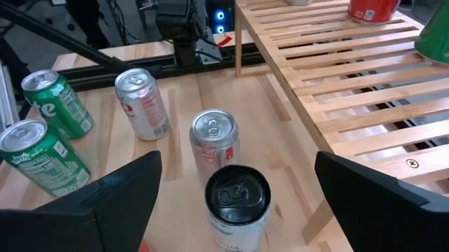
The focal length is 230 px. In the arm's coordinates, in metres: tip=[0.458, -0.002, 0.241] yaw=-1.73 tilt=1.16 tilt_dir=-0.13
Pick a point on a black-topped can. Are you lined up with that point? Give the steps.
Black-topped can: at (236, 204)
Where the gripper would land if lowered vertically: (245, 235)
Offset right in the picture ≈ -0.006 m
Offset up in the picture ≈ 0.022 m
Picture right, in the arm's axes = (cos(yaw), sin(yaw)) = (cos(-1.73), sin(-1.73)) = (-0.159, -0.987)
Picture up, in the arm's axes = (-sin(yaw), cos(yaw)) = (0.987, -0.159)
Move = offset right · picture right + offset up · picture up = -0.006 · (-0.159, -0.987) + 0.022 · (0.987, -0.159) = (0.023, 0.002) m
Goal = tip + move = (0.458, -0.002) + (0.023, 0.002) = (0.481, 0.000) m
Distance to move = √(0.023² + 0.002²) = 0.023 m
Lined up (within 0.02 m)? 0.023 ≥ 0.02, so no
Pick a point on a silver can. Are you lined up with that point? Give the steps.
Silver can: at (214, 143)
Where the gripper would land if lowered vertically: (245, 235)
Offset right in the picture ≈ -0.030 m
Offset up in the picture ≈ 0.115 m
Picture right, in the arm's axes = (cos(yaw), sin(yaw)) = (cos(-1.73), sin(-1.73)) = (-0.159, -0.987)
Picture up, in the arm's axes = (-sin(yaw), cos(yaw)) = (0.987, -0.159)
Move = offset right · picture right + offset up · picture up = -0.030 · (-0.159, -0.987) + 0.115 · (0.987, -0.159) = (0.118, 0.011) m
Goal = tip + move = (0.458, -0.002) + (0.118, 0.011) = (0.576, 0.009) m
Distance to move = √(0.118² + 0.011²) = 0.119 m
Lined up (within 0.02 m)? 0.119 ≥ 0.02, so no
